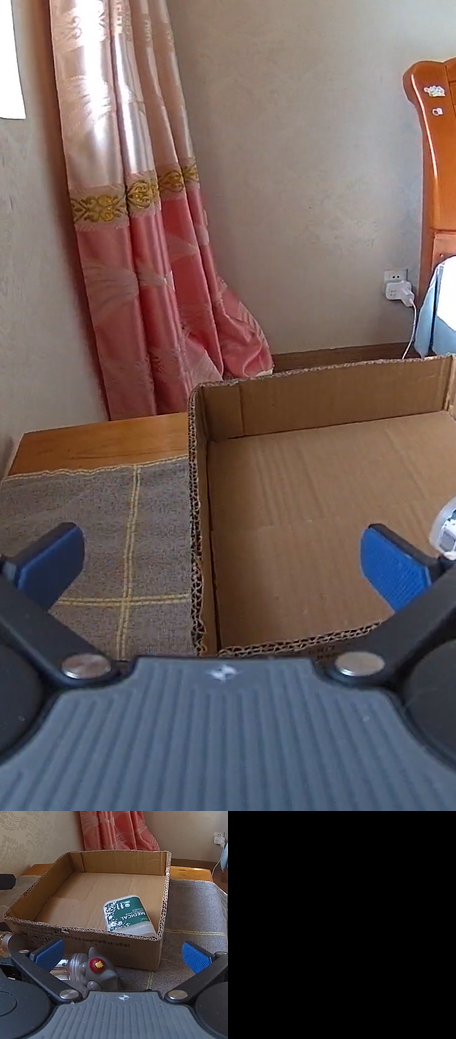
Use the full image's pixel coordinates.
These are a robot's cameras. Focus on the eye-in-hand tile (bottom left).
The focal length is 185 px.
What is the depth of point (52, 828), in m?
0.695
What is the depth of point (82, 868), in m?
0.467
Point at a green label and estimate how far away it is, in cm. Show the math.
Location: (127, 916)
Opposite edges: (106, 917), (143, 907)
Apparent span = √((143 - 106)² + (917 - 907)²) = 38 px
Physical span ≈ 5.8 cm
Depth = focal length · physical span / apparent span = 185 · 5.8 / 38 = 28.2 cm
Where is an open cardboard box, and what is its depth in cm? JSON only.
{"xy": [90, 936], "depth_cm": 22.6}
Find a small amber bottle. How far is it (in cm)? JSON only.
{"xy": [1, 941], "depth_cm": 26.1}
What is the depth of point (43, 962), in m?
0.097
